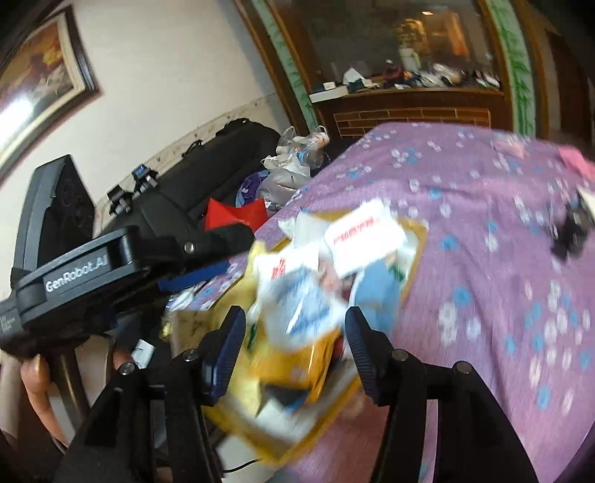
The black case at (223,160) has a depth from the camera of 118 cm.
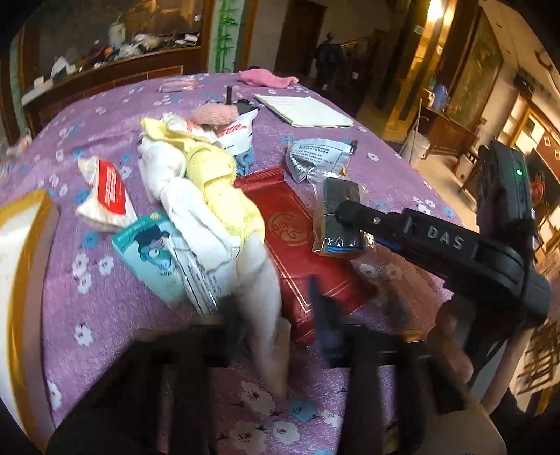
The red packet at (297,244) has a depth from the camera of 17 cm.
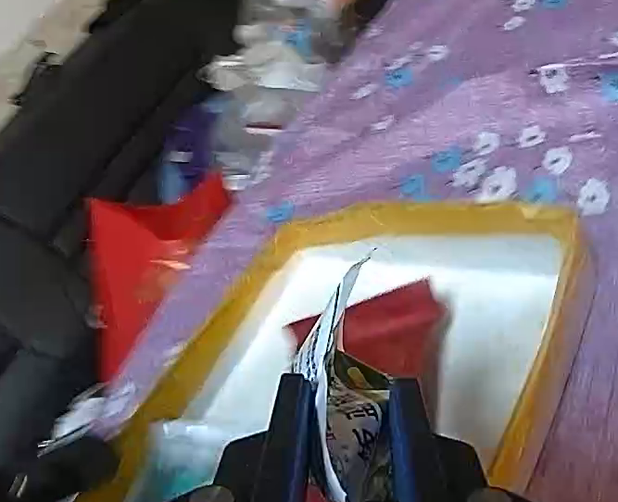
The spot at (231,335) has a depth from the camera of 32 cm.
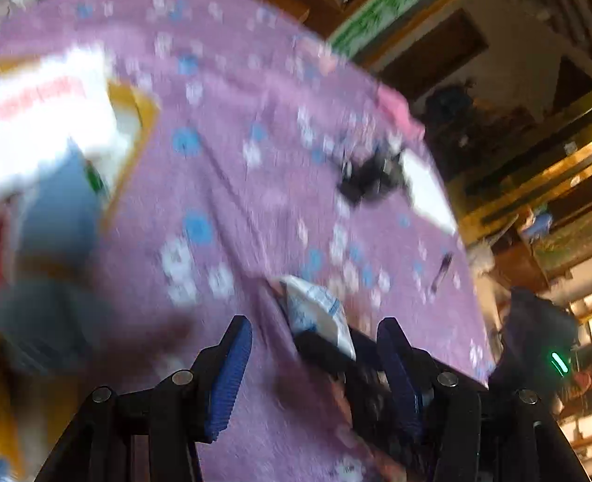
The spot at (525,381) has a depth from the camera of 8 cm.
